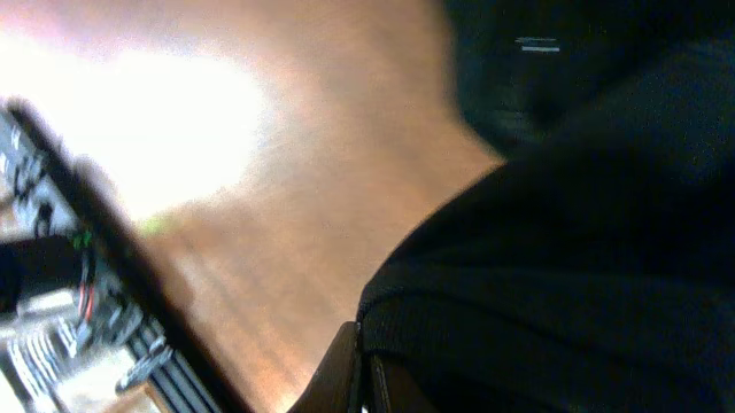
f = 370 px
Between point [644, 124] and point [330, 291], the more distant from the lens is point [330, 291].
The vector from point [195, 296] to point [154, 75] has a length of 21.3cm.
Of point [154, 75] and point [695, 95], the one in front from the camera's view is point [695, 95].
Between point [695, 95] and point [644, 124], the distance is 2.6cm.
Looking through the camera, point [284, 90] is about 29.9cm away.
The distance from the camera to point [311, 230] is 30.3cm.
From point [311, 230] to point [330, 291] it is 5.3cm.
Point [195, 296] is at a depth of 35.8cm.
